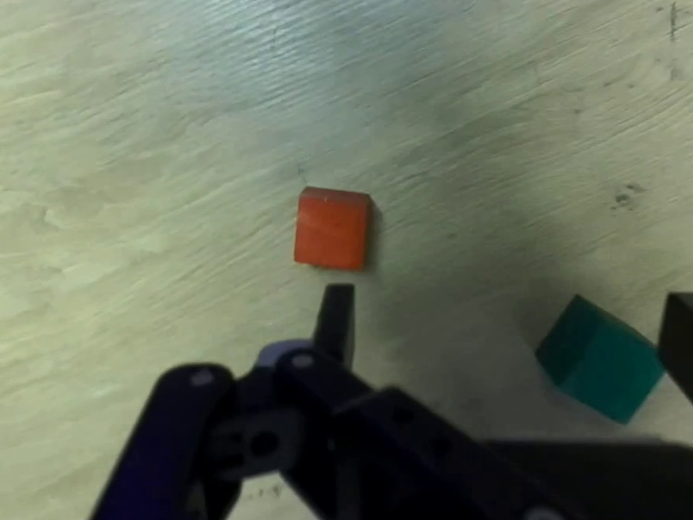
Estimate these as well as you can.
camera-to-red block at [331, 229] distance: 0.325 m
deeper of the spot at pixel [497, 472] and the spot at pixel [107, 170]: the spot at pixel [107, 170]
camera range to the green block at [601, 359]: 0.321 m
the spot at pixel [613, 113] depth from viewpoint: 0.340 m
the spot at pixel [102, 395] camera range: 0.385 m
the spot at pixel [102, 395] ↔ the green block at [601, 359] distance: 0.312 m
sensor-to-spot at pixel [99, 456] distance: 0.396 m
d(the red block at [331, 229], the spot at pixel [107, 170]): 0.139 m
